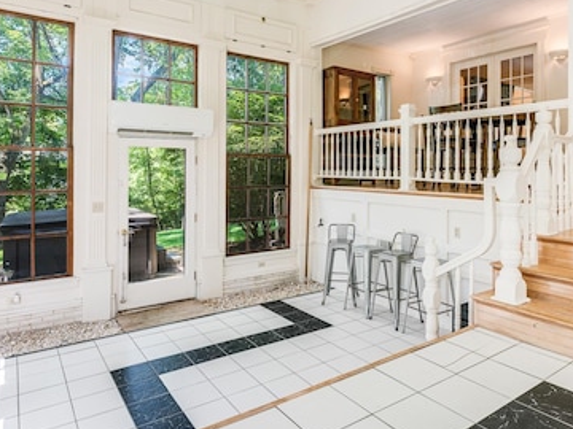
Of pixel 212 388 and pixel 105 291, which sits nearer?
pixel 212 388

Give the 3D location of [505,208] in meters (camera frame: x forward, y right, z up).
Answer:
(2.90, 1.50, 0.04)

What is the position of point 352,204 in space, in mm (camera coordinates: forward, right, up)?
(5681, 881, 155)

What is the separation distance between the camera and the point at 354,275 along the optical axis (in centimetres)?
516

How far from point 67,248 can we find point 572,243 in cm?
475

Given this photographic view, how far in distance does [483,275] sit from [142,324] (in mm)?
3495

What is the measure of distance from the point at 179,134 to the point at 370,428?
169 inches

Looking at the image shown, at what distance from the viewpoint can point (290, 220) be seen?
6340 millimetres

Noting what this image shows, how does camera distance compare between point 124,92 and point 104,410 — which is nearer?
point 104,410

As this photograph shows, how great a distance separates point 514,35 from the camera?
604 cm

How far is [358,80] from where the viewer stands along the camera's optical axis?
701 centimetres

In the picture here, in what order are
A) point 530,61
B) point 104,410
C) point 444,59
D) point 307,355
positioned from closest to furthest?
point 104,410, point 307,355, point 530,61, point 444,59

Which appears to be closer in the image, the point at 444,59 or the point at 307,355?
the point at 307,355

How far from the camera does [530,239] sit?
3029mm

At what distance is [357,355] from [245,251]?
251 cm

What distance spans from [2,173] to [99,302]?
1.65 meters

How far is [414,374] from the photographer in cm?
231

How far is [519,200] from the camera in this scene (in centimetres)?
289

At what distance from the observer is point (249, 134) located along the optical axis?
5.91 m

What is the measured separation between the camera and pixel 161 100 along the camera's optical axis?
17.4 ft

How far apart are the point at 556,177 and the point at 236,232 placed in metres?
3.90

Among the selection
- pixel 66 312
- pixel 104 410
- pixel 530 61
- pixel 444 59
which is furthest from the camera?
pixel 444 59

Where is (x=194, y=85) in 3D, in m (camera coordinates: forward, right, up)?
(5.44, -1.12, 1.64)
